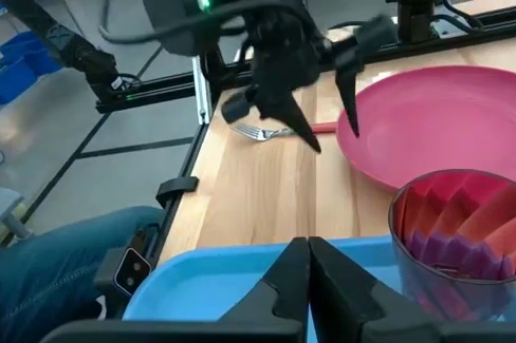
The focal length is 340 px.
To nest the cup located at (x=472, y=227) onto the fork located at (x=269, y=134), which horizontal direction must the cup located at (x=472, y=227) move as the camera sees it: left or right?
Left
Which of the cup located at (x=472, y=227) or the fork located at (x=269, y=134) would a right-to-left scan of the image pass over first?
The cup
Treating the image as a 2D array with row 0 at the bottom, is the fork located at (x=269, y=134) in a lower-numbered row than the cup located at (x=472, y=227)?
No
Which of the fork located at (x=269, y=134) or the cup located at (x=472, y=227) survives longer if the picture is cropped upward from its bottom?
The fork
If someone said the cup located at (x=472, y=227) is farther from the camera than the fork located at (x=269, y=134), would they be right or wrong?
Wrong
